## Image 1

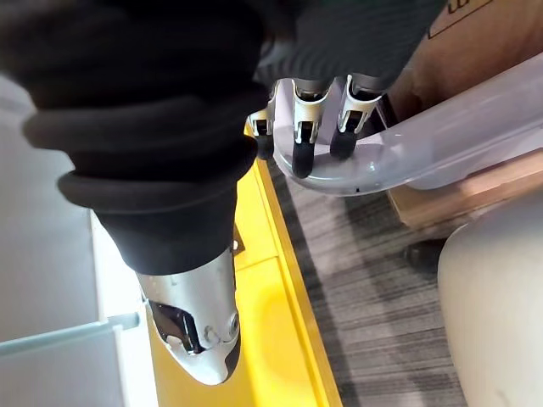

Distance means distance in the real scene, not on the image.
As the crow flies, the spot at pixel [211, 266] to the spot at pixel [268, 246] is forty-two centimetres.
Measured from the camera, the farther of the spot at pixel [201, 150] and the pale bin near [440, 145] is the pale bin near [440, 145].
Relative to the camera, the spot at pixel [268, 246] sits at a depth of forty-nine centimetres.
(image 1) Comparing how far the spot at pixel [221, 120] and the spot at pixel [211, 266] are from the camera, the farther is the spot at pixel [211, 266].
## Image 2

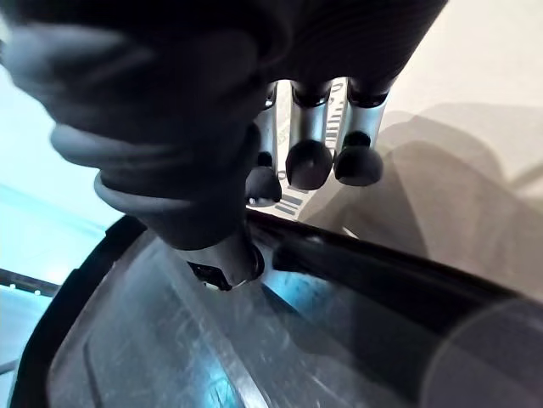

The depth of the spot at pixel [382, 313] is twelve centimetres.
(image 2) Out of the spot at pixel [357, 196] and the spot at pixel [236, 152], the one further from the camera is the spot at pixel [357, 196].
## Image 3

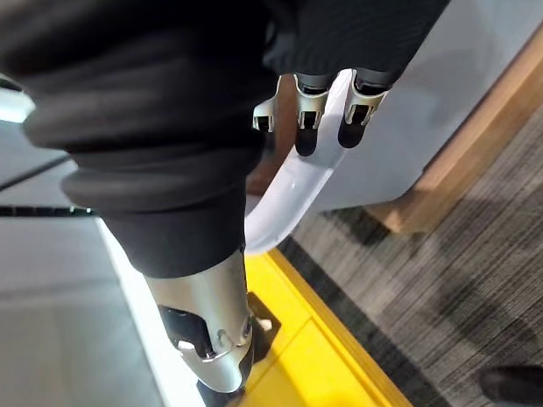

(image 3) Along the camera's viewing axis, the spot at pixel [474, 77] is twenty-eight centimetres out.
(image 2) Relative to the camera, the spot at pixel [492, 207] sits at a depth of eleven centimetres.
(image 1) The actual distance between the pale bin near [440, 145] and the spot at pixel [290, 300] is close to thirty-eight centimetres.
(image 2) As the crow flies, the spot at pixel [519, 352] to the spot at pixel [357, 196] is nine centimetres.
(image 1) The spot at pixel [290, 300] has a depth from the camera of forty-six centimetres.
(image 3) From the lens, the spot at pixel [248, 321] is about ten centimetres away.
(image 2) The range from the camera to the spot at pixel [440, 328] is eleven centimetres.
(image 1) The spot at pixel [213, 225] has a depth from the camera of six centimetres.
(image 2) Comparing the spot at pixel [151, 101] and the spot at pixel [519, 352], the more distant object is the spot at pixel [519, 352].
